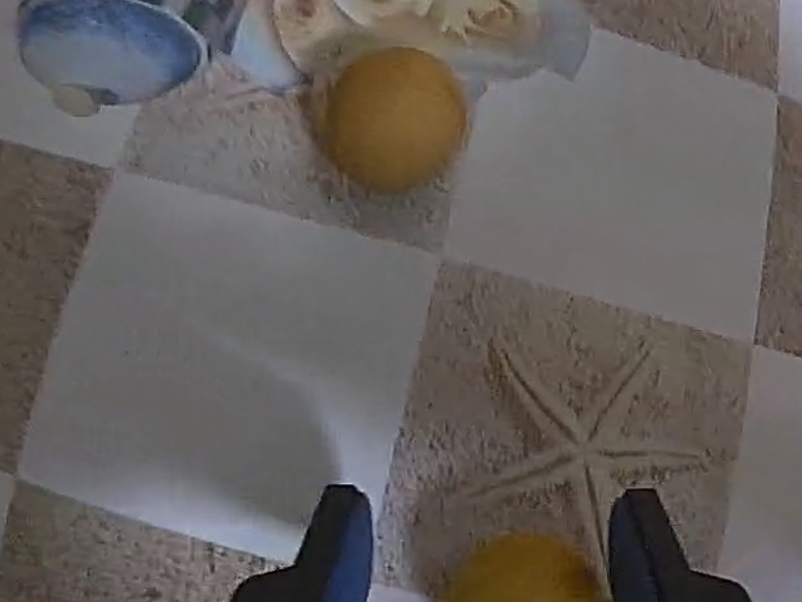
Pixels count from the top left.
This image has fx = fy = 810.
How wide does the small brown-yellow fruit at [391, 122] measure? Use a full sentence.
Side to side, the width of the small brown-yellow fruit at [391, 122] is about 0.026 metres.
What's the spatial distance between the small brown-yellow fruit at [391, 122] and the small yellow fruit at [522, 600]? Use a full sentence.
Between the small brown-yellow fruit at [391, 122] and the small yellow fruit at [522, 600], the distance is 0.081 metres.
